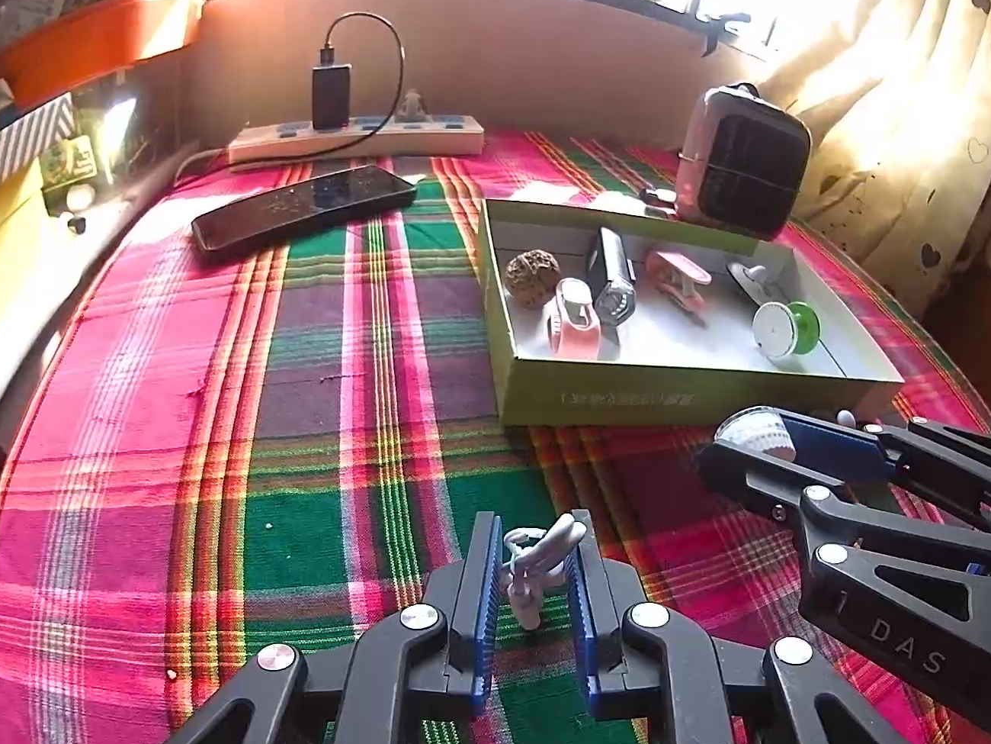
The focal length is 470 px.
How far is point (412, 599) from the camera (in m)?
0.134
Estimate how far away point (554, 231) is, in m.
0.274
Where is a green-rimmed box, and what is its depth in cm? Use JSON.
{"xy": [671, 366], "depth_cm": 17.2}
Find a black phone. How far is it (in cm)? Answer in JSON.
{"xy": [349, 194], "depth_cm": 28.7}
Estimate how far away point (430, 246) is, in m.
0.270
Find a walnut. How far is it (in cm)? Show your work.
Position in the image: (531, 277)
Edges: (521, 253), (546, 302)
Apparent span = sqrt((546 - 521)**2 + (302 - 253)**2) = 55 px
True span ~ 2.8 cm
Distance from the camera = focal length * true span / apparent span = 470 * 2.8 / 55 = 23.9 cm
